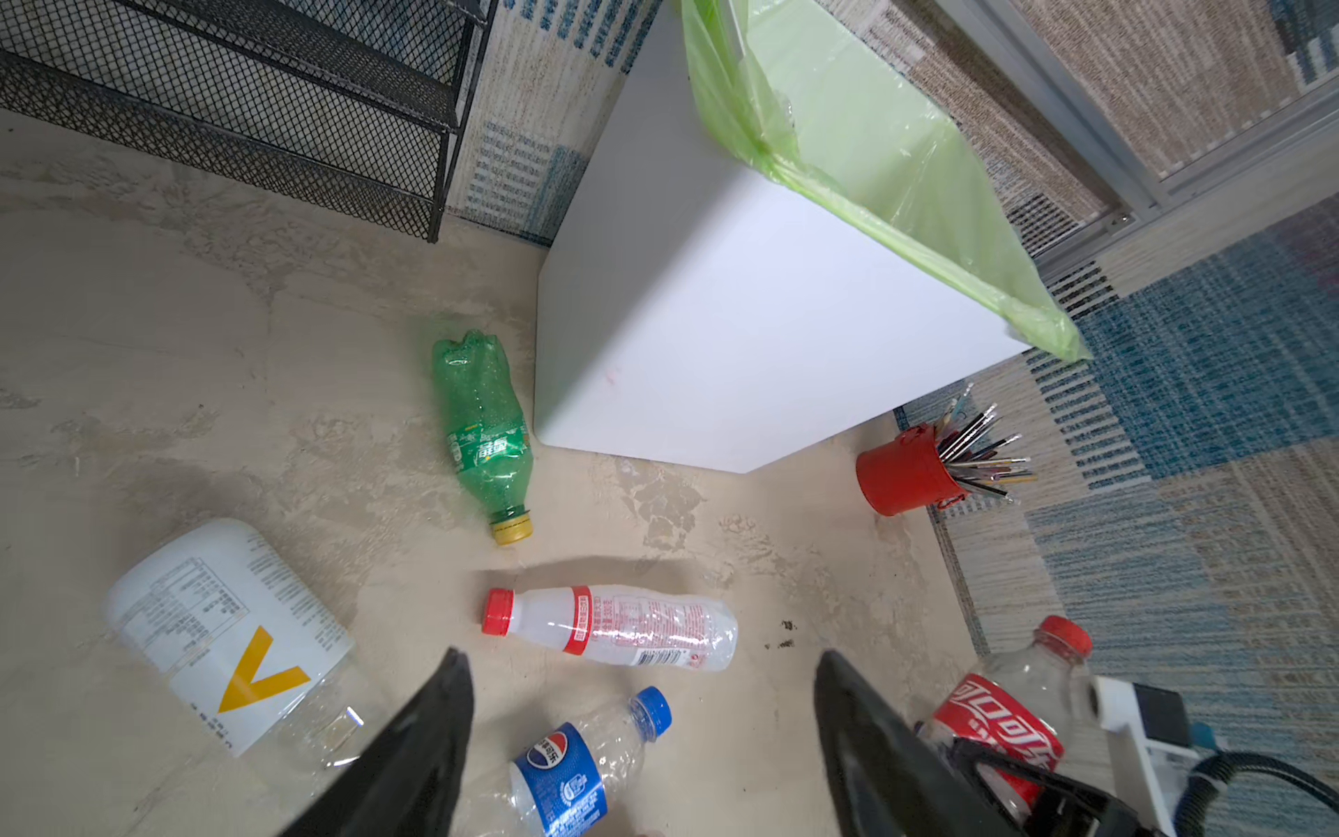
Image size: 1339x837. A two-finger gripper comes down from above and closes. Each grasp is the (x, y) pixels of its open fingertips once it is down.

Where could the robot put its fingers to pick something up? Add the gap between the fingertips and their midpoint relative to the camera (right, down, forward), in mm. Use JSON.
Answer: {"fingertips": [[609, 681], [615, 575]], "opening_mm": 74, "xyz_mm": [-24, 166, 377]}

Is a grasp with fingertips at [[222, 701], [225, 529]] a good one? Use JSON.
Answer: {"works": false, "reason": "finger_hits_object"}

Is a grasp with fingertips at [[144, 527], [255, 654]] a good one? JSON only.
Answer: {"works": false, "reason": "finger_hits_object"}

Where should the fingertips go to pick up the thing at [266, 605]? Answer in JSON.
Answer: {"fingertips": [[144, 704], [317, 566]]}

